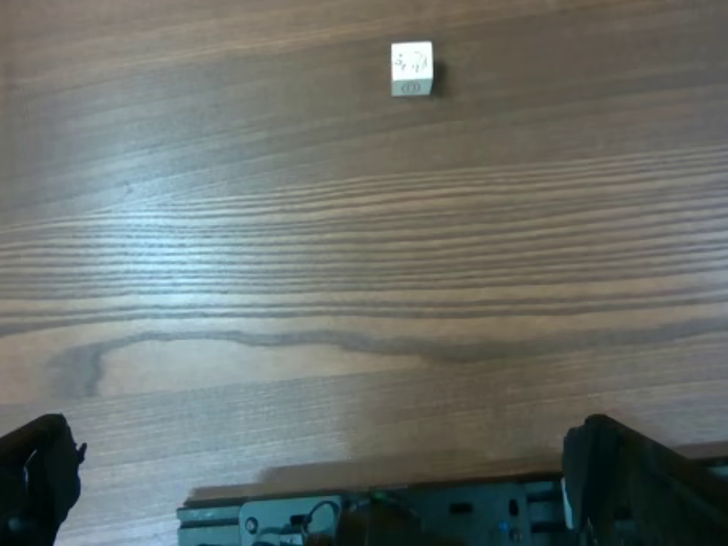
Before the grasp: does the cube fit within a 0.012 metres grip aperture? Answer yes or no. no
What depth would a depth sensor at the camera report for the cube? 0.386 metres
